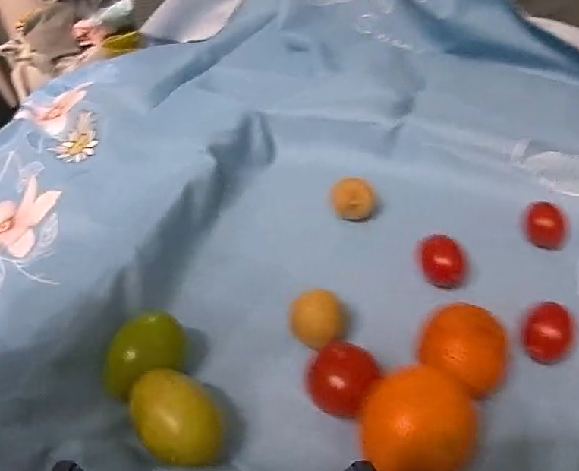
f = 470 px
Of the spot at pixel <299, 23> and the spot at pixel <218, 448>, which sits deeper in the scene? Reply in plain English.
I'd go with the spot at pixel <299, 23>.
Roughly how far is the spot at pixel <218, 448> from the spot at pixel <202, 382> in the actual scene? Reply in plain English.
approx 4.5 centimetres
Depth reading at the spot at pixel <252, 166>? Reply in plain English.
Roughly 33.0 centimetres from the viewpoint.
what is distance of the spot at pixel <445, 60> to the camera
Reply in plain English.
Looks like 49.3 centimetres.
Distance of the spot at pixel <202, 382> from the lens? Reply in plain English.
The depth is 20.4 centimetres.
